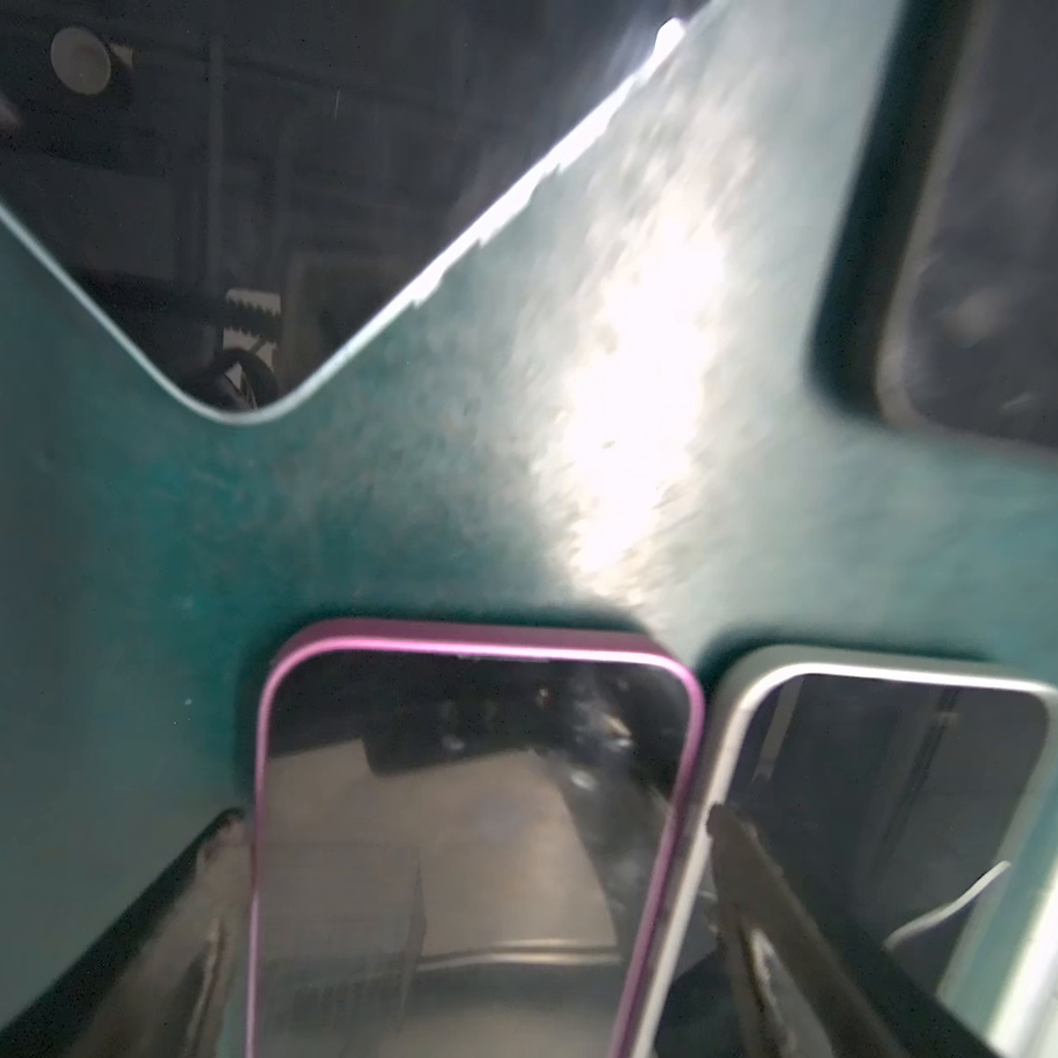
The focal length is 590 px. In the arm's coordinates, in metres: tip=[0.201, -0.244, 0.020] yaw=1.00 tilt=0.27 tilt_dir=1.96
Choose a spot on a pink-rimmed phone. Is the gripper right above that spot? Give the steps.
Pink-rimmed phone: pixel (477, 762)
Spot straight below the gripper: (469, 815)
Error right in the image ≈ 0.002 m
Error up in the image ≈ 0.011 m
Image right, in the arm's axes = (cos(yaw), sin(yaw)) = (cos(1.00), sin(1.00)) = (0.540, 0.841)
Image up, in the arm's axes = (-sin(yaw), cos(yaw)) = (-0.841, 0.540)
Move = error right · image right + error up · image up = 0.002 · (0.540, 0.841) + 0.011 · (-0.841, 0.540) = (-0.008, 0.008) m
New position = tip + move = (0.201, -0.244) + (-0.008, 0.008) = (0.193, -0.236) m
Distance to move = √((-0.008)² + 0.008²) = 0.011 m
Lined up (within 0.02 m)? 0.011 < 0.02, so yes
